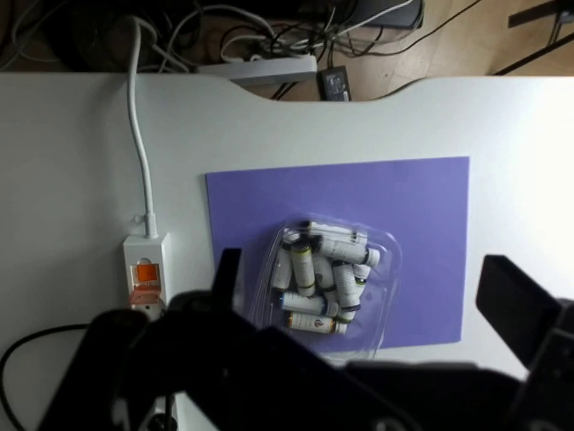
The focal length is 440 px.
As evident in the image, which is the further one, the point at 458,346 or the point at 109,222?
the point at 458,346

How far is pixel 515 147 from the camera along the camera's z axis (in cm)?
54.8

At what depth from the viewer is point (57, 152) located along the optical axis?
1.662 feet

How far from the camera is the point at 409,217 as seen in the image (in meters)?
0.559

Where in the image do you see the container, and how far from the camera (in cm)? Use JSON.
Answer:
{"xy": [374, 299], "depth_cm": 58.1}

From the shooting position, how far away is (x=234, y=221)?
1.775 ft

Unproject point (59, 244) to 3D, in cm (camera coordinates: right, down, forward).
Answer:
(-27.9, 3.6, 53.4)

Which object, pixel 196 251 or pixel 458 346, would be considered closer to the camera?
pixel 196 251

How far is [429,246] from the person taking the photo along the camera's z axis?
1.876ft

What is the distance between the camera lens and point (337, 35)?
3.812ft

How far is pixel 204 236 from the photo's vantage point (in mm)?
544

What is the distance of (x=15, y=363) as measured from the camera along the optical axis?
0.570 meters

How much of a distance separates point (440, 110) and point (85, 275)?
18.98 inches

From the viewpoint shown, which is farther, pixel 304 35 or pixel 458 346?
pixel 304 35

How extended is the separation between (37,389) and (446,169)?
0.606m

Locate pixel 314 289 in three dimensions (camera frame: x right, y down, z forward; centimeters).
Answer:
(3.5, 9.4, 55.6)

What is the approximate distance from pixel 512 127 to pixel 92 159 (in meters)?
0.506

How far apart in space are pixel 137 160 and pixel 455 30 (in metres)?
1.094
